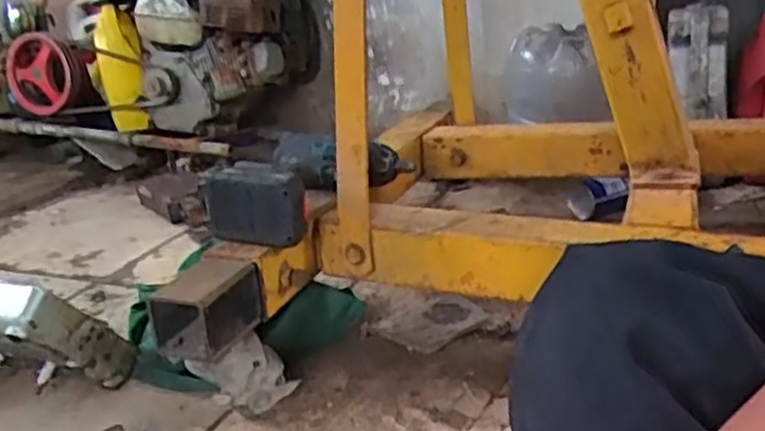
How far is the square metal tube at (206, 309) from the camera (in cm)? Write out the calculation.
Opposite edges: (148, 309), (265, 309)
Physical span ≈ 11.6 cm
Apparent span = 265 − 148 = 117 px
Focal length ≈ 740 px
Distance from the camera = focal length × physical span / apparent span = 740 × 11.6 / 117 = 73.4 cm
